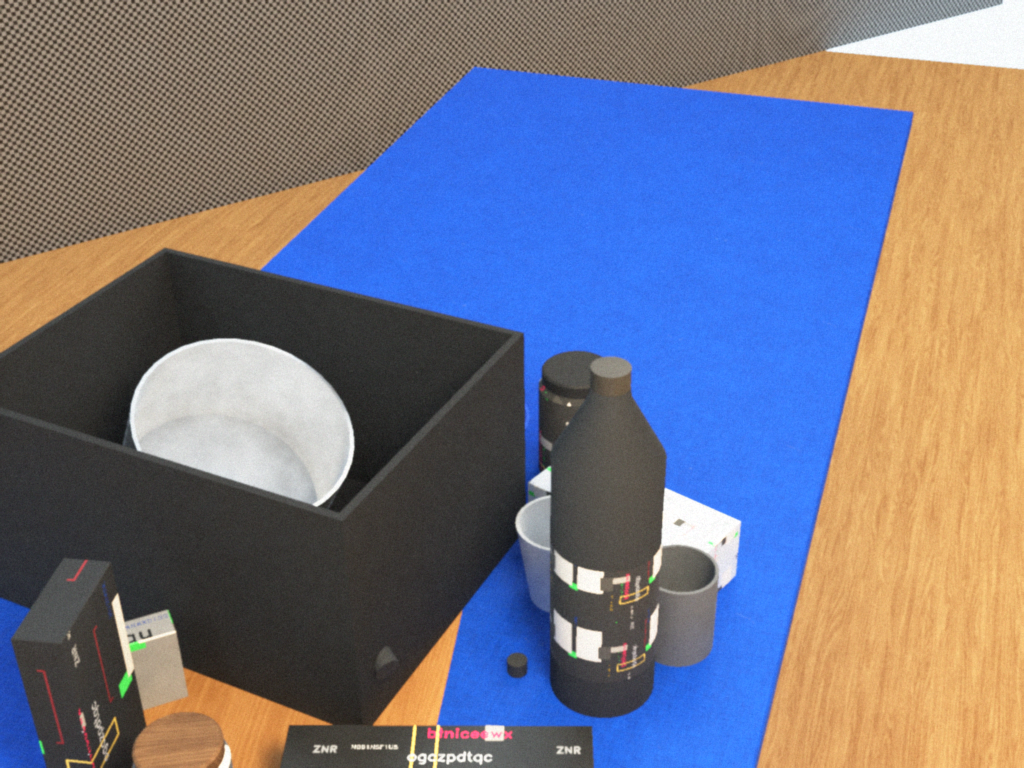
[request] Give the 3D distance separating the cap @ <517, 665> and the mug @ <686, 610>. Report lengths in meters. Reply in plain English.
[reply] Just about 0.15 m.
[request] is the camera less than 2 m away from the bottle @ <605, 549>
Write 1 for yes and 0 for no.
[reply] 1
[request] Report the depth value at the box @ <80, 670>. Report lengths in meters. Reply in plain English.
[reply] 0.98 m or so.
